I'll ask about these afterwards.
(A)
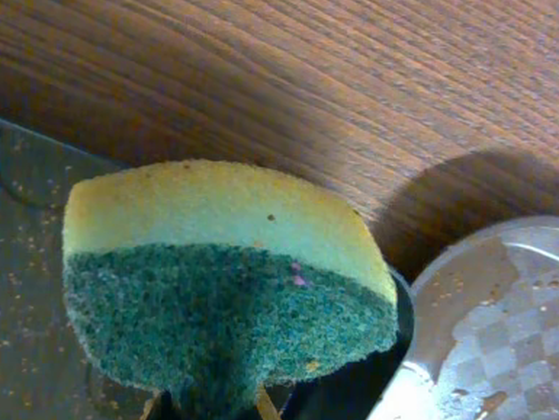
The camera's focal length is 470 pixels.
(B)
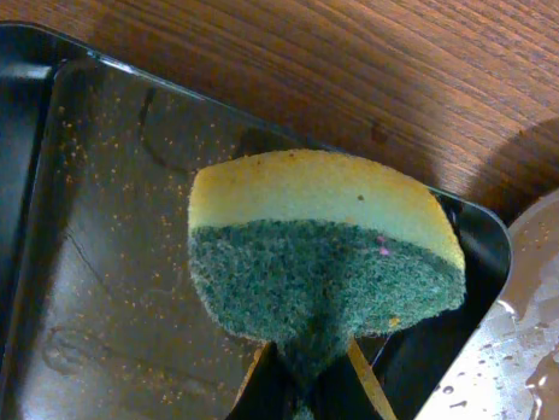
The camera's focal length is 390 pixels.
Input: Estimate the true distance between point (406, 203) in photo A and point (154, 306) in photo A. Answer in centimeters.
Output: Looks like 12.9 cm.
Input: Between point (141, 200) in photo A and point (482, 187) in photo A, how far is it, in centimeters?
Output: Somewhere around 14.9 cm.
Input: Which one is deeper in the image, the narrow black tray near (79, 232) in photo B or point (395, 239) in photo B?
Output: Farther: the narrow black tray near (79, 232) in photo B
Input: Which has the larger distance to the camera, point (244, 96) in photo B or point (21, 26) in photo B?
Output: Point (244, 96) in photo B, it's more distant.
